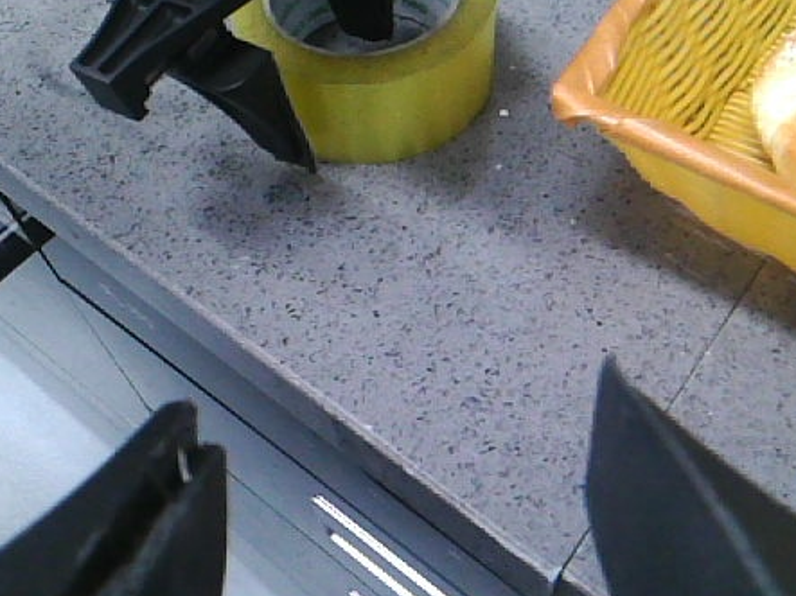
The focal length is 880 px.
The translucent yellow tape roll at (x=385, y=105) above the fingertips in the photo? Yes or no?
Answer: yes
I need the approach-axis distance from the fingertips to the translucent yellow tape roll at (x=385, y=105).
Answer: 23.6 centimeters
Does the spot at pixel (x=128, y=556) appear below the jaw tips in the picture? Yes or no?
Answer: yes
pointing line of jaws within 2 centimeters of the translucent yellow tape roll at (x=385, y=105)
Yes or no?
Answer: yes
